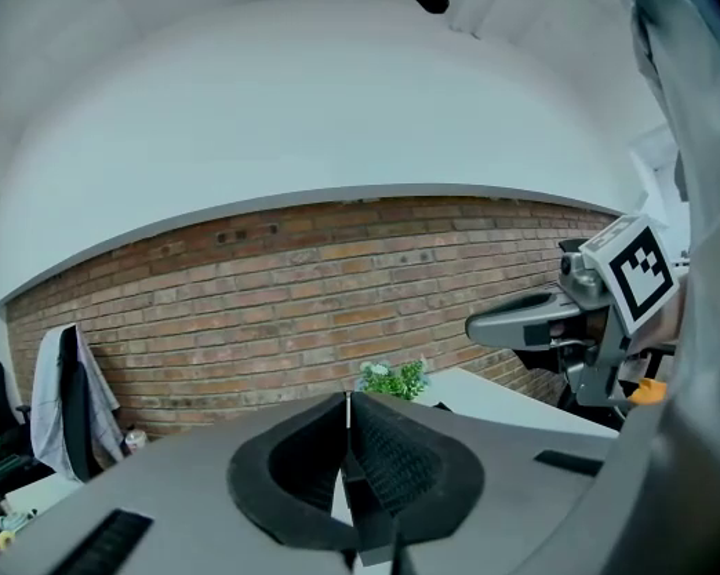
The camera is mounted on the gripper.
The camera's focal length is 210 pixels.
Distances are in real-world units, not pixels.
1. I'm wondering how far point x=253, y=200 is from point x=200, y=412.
About 823mm, straight-line.
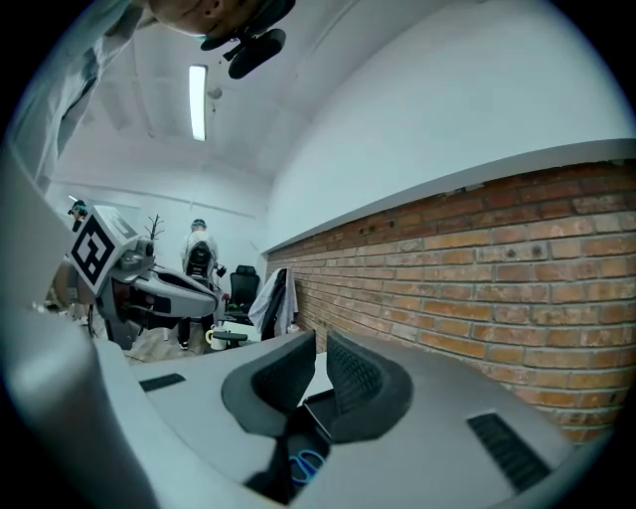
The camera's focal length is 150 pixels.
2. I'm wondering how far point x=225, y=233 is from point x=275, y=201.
About 1298mm, straight-line.
